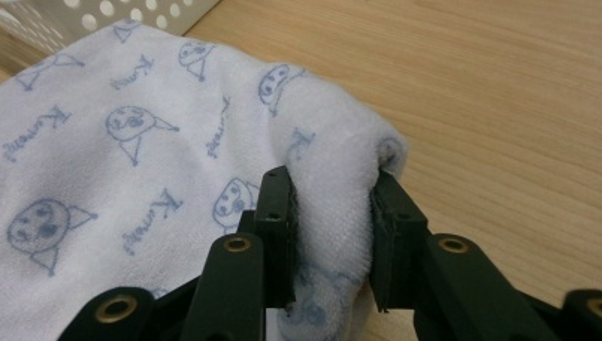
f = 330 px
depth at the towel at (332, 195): 3.3 inches.
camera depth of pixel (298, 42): 9.4 inches.
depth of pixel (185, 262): 4.5 inches.
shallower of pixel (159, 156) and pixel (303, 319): Pixel (303, 319).
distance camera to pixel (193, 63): 6.1 inches.
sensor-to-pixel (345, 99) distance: 3.9 inches.
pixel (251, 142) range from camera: 4.7 inches.
